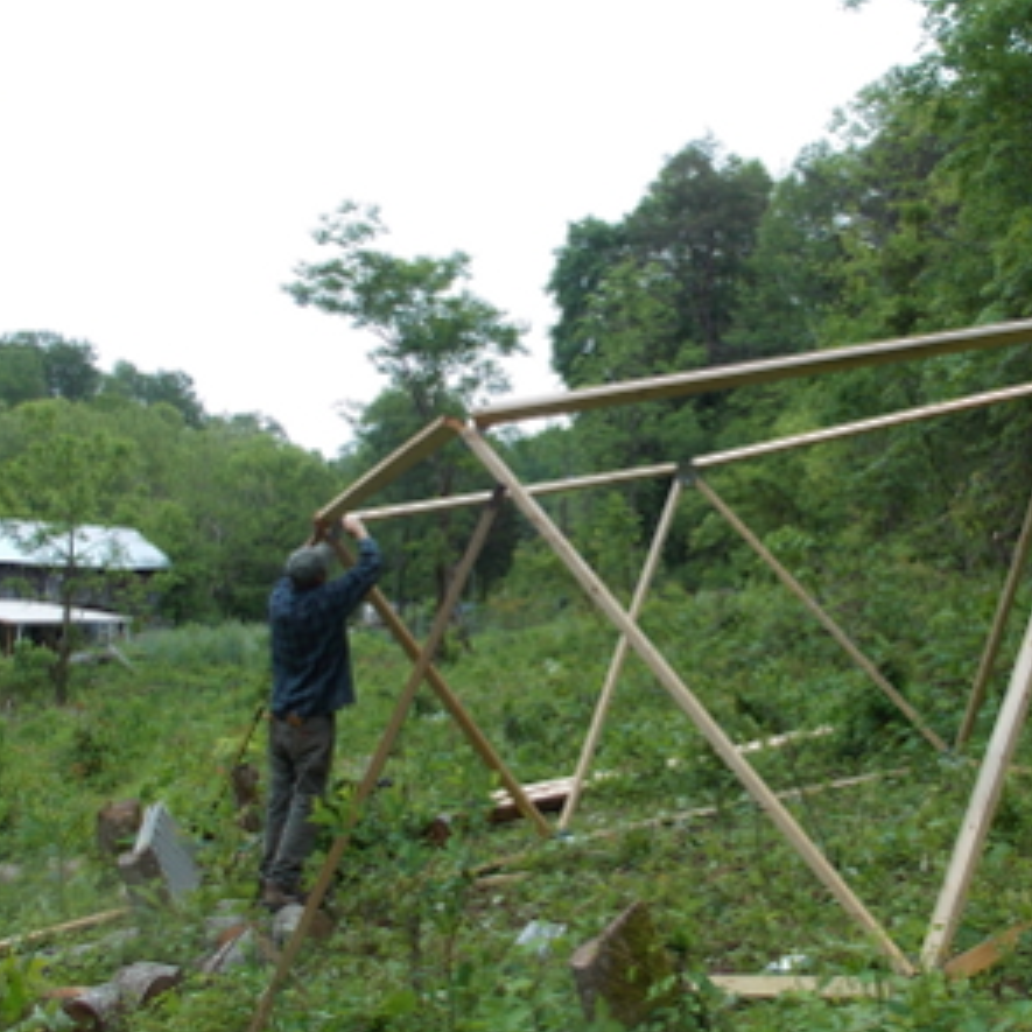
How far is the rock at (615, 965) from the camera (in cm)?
299.2
